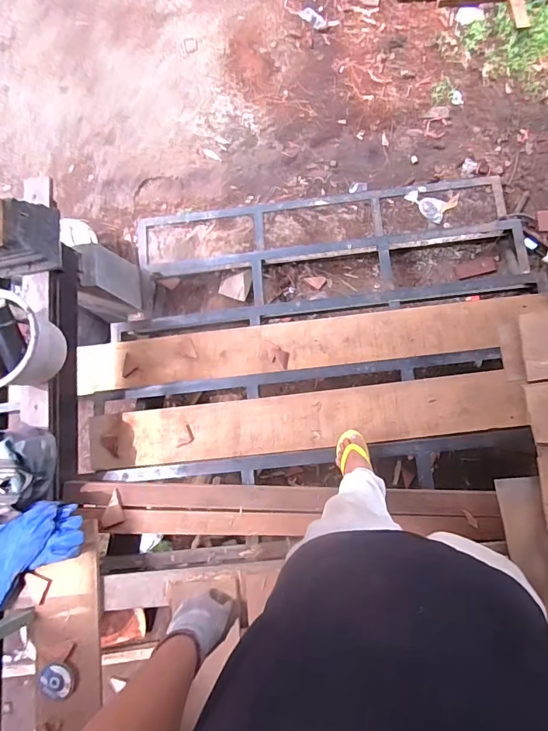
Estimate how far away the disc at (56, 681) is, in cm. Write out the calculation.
Edges: (56, 662), (56, 701)
True size: about 10.2 cm
Size in the image = 701 - 662 = 39 px
Focal length: about 430 px
Distance from the camera = focal length * true size / size in the image = 430 * 10.2 / 39 = 112.5 cm
